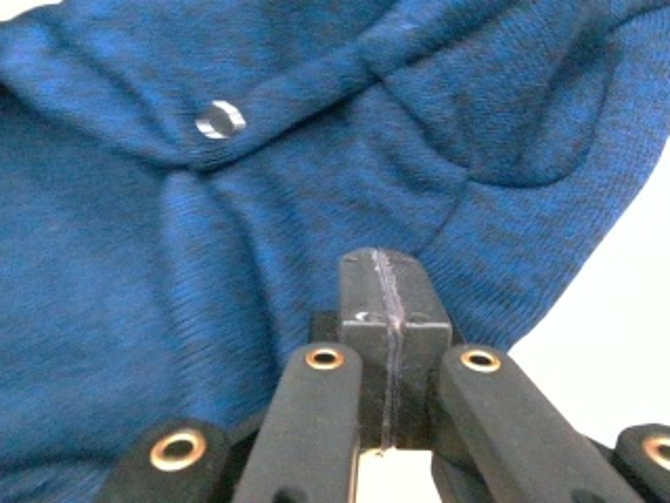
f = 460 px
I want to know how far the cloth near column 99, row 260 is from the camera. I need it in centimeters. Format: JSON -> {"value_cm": 16.6}
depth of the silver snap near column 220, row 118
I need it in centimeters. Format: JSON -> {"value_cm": 17.4}
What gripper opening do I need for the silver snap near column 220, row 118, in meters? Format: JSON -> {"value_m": 0.016}
